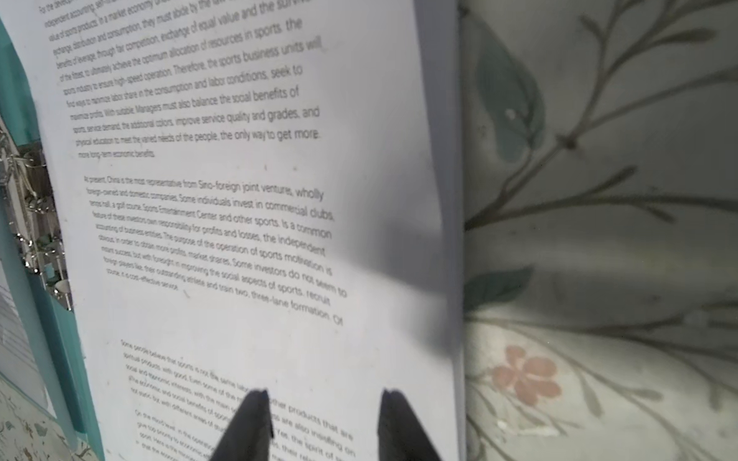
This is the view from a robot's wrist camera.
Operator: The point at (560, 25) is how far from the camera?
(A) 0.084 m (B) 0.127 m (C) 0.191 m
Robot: A
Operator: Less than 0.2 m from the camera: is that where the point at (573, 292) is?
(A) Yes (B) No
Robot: A
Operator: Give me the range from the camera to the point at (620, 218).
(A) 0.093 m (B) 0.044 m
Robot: A
